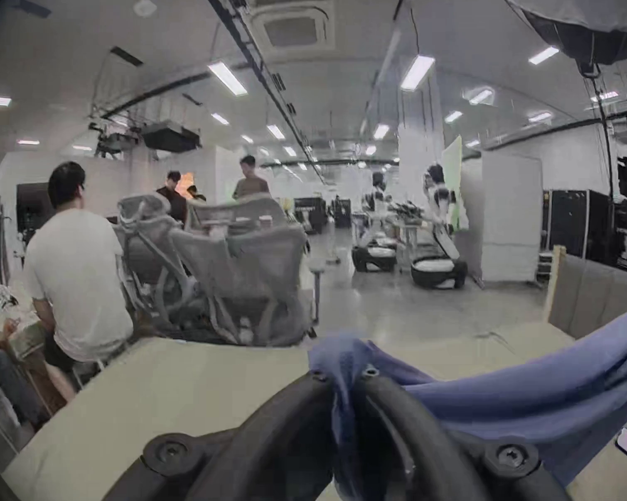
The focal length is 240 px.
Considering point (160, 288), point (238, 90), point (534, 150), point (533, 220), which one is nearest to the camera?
point (160, 288)

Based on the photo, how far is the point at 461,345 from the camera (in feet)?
2.441

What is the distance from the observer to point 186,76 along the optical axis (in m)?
3.329

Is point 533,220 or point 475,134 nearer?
point 533,220

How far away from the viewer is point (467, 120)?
195.32 inches

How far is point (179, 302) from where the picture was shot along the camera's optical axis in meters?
1.287

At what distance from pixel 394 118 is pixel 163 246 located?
21.125 ft

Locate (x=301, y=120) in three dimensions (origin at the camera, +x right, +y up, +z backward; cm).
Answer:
(-44.7, 397.5, -660.7)

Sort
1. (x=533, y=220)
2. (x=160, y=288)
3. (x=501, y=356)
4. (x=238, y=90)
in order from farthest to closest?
1. (x=238, y=90)
2. (x=533, y=220)
3. (x=160, y=288)
4. (x=501, y=356)

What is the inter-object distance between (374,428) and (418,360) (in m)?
0.796

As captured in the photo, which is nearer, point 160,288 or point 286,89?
point 160,288

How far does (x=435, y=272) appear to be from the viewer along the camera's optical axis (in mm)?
2518

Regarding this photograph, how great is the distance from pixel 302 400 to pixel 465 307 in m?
2.542

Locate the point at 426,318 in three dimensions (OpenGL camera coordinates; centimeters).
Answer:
(101.9, -62.3, -191.7)

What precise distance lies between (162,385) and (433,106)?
21.109 ft

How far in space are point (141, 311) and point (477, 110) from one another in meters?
7.881

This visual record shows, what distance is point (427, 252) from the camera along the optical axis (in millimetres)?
3218

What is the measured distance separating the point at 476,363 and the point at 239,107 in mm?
7164

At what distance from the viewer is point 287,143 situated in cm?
664.4

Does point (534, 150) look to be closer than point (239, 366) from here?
No

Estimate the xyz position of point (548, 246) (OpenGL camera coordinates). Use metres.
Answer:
(4.060, 0.111, -2.728)

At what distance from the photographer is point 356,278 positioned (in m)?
3.233

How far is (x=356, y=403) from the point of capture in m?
0.080
